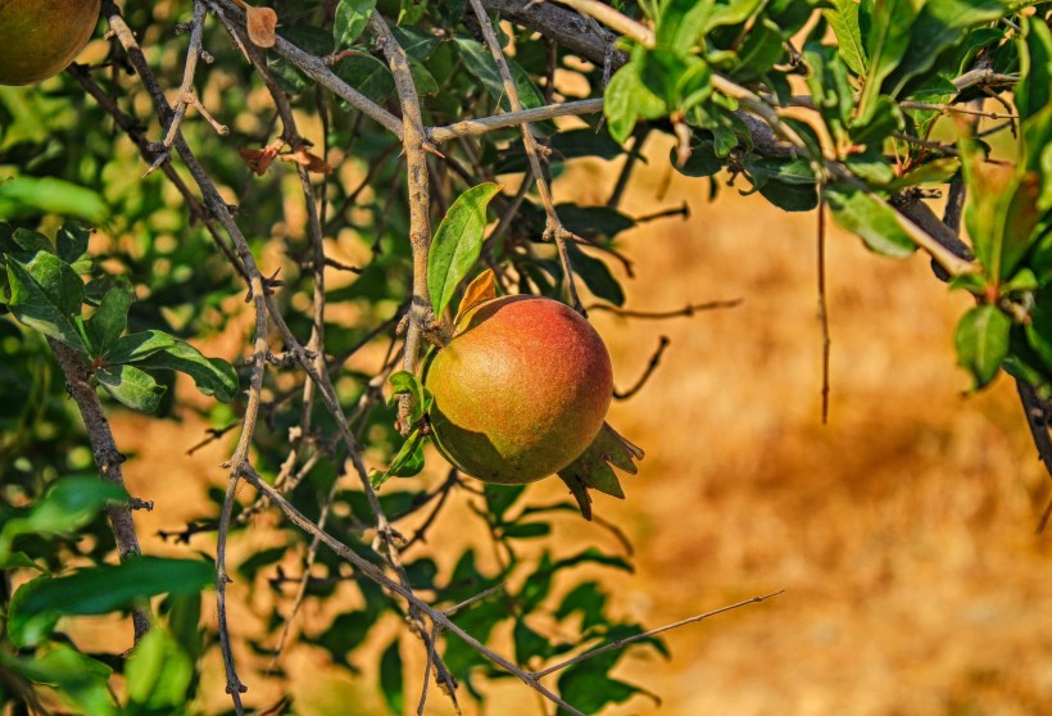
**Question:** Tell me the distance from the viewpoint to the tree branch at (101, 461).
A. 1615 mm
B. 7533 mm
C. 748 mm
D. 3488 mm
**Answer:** C.

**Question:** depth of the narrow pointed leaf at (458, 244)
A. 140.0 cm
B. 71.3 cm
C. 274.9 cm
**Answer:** B.

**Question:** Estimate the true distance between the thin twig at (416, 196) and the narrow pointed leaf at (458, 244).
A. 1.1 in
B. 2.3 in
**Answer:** A.

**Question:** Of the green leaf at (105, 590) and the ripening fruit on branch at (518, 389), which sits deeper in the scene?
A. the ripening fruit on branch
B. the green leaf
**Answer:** A.

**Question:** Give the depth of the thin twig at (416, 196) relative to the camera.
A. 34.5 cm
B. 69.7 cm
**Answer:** B.

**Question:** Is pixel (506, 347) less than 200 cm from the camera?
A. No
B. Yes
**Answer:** B.

